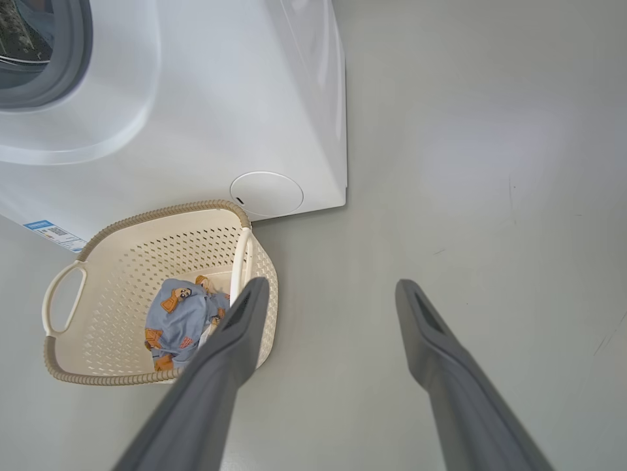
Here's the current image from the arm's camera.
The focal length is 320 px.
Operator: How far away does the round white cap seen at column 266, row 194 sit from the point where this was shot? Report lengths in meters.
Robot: roughly 0.480 meters
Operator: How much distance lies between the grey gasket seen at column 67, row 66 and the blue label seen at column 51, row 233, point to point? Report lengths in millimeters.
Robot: roughly 392 millimeters
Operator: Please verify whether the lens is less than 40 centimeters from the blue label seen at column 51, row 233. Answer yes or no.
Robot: no
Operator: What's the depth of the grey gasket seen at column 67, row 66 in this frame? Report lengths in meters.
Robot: roughly 0.326 meters
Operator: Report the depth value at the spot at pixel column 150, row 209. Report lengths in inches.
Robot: roughly 20.4 inches
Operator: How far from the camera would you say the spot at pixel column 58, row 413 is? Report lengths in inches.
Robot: roughly 20.5 inches
